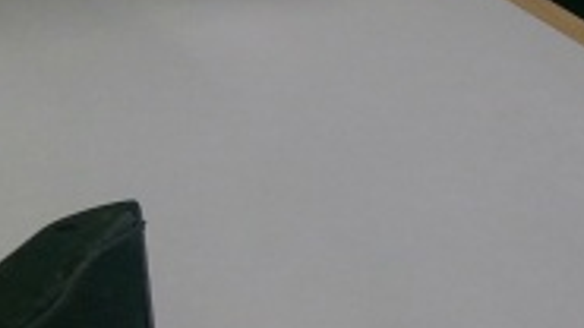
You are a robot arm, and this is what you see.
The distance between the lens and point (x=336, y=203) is twenty-eight centimetres.
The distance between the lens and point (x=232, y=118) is thirty-one centimetres.
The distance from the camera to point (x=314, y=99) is thirty-four centimetres.
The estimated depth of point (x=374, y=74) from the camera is thirty-seven centimetres.
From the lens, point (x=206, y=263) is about twenty-four centimetres away.
